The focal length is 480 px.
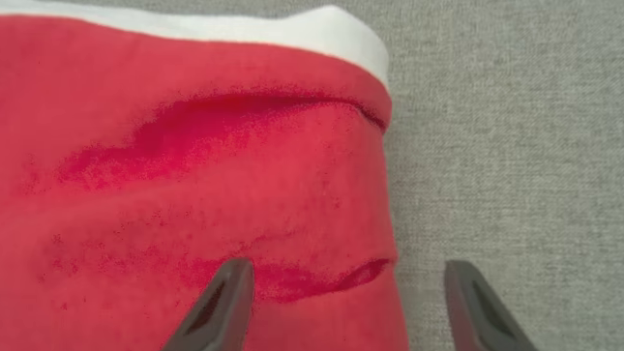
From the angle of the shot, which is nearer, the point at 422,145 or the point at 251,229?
the point at 251,229

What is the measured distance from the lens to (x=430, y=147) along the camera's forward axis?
0.513 ft

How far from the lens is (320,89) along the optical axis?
11.8 cm

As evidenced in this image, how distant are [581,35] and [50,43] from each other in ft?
0.525

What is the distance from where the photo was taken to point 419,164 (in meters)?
0.155

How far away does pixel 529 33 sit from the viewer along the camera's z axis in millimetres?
167

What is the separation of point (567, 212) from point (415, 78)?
0.067m

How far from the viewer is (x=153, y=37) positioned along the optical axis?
122 mm

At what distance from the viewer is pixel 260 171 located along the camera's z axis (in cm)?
11.7

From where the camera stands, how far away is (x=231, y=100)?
0.119 meters

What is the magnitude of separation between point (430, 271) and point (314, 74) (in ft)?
0.216

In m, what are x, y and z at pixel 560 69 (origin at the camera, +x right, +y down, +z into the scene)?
(0.081, -0.035, 0.158)

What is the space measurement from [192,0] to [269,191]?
0.442 ft

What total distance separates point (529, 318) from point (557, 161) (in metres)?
0.049

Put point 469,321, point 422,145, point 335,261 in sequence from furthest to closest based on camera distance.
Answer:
point 422,145
point 335,261
point 469,321

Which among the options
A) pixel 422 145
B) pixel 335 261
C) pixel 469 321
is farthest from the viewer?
pixel 422 145

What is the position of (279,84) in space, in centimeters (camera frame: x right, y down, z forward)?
(-0.8, -2.1, 11.7)

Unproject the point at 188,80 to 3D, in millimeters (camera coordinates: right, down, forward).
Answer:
(-29, -22, 118)

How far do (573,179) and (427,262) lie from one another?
0.050 meters

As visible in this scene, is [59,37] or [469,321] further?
[59,37]

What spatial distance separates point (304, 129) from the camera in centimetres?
11.9

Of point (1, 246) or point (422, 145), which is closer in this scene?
point (1, 246)

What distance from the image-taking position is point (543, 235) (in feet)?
0.446
